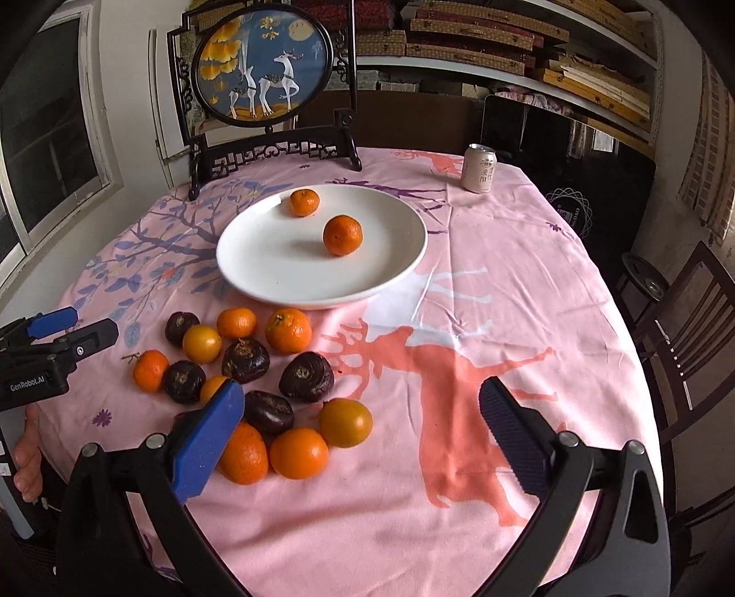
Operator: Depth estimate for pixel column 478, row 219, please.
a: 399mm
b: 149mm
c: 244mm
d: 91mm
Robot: a: 399mm
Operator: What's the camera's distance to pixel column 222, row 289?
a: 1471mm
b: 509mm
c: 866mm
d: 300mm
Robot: d: 300mm
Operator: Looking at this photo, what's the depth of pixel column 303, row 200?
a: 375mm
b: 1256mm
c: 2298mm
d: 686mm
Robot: a: 375mm
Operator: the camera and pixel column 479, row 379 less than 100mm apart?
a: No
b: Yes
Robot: a: No
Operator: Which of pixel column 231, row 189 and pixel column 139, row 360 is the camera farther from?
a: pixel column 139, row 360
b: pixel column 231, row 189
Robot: b: pixel column 231, row 189
